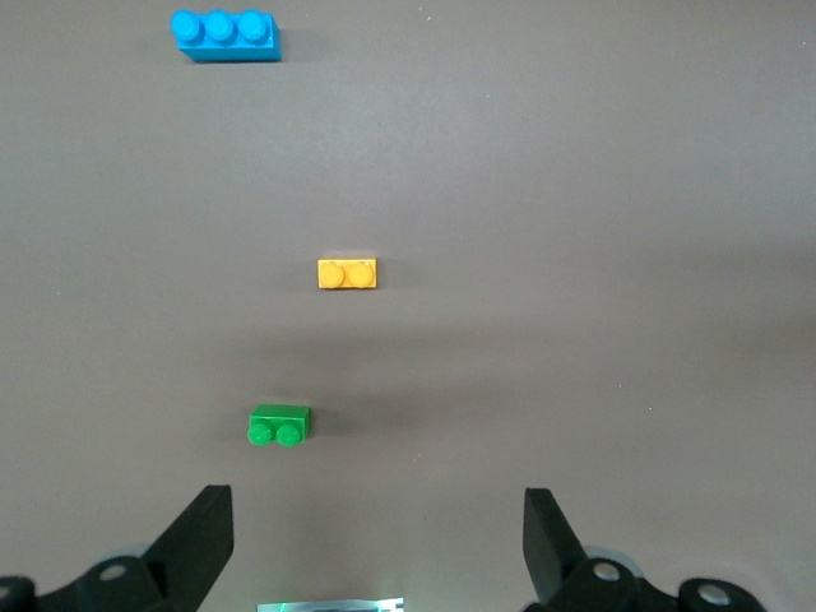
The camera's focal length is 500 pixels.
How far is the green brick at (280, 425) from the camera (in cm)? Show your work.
Actual size ~ 6.7 cm
Endpoints: (249, 424), (309, 426)
Size in the image = sqrt((309 - 249)**2 + (426 - 424)**2) = 60 px
Distance from the camera = focal length * actual size / size in the image = 500 * 6.7 / 60 = 55.8 cm
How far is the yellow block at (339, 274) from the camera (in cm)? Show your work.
Actual size ~ 6.1 cm
Endpoints: (318, 274), (375, 274)
Size in the image = 375 - 318 = 57 px
Distance from the camera = focal length * actual size / size in the image = 500 * 6.1 / 57 = 53.5 cm
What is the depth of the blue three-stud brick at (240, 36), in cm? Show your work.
Actual size ~ 9.9 cm
Endpoints: (175, 36), (279, 36)
Size in the image = 279 - 175 = 104 px
Distance from the camera = focal length * actual size / size in the image = 500 * 9.9 / 104 = 47.6 cm
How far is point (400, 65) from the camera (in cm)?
53.6
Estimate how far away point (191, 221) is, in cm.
55.7
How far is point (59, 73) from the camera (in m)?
0.520
